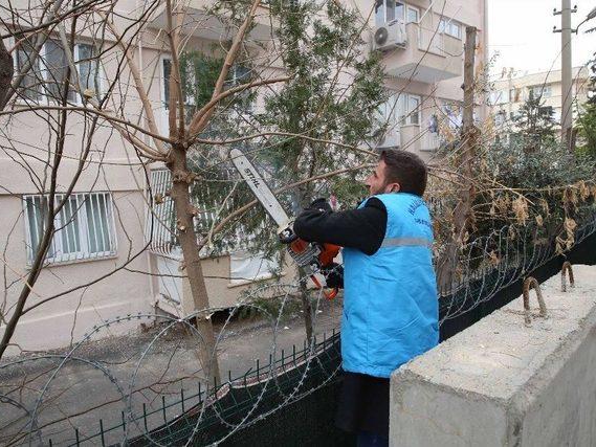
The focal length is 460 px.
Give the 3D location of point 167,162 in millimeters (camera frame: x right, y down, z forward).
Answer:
(-820, -381, 2896)

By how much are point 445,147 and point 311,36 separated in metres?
1.79

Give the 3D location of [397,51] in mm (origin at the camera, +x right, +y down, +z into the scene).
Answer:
(2397, -4141, 11191)

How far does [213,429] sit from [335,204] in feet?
10.1

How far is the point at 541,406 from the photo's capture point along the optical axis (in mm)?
1381

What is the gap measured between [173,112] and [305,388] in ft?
6.03

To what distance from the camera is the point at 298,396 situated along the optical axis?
1926mm

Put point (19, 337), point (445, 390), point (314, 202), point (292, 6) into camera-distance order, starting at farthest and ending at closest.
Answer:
1. point (19, 337)
2. point (292, 6)
3. point (314, 202)
4. point (445, 390)

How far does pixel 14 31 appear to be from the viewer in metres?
2.48

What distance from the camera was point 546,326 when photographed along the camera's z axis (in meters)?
1.86

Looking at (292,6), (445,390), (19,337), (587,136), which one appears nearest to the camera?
(445,390)

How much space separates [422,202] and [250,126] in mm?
2806

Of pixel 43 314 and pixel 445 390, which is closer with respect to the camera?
pixel 445 390

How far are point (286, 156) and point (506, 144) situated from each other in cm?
299

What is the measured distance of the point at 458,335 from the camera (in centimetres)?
178

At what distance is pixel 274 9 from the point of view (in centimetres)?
428

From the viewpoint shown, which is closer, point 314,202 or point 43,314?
point 314,202

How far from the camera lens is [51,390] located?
553cm

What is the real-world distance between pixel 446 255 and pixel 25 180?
6429 mm

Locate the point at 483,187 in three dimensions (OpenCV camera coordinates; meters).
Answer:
(1.61, -0.31, 4.03)

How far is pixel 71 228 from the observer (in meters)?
7.67

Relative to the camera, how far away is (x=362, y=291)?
1974mm

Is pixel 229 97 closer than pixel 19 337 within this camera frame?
Yes
